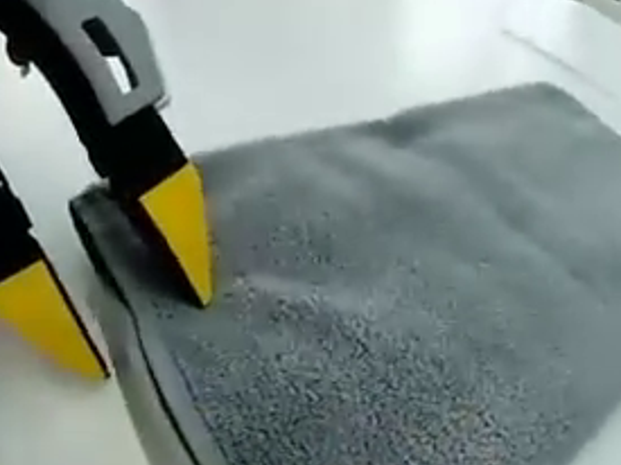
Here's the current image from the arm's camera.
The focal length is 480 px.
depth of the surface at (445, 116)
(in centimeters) 27.2
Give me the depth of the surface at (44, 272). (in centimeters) 12.4
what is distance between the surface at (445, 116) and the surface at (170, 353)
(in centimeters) 20.9
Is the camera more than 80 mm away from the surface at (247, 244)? yes
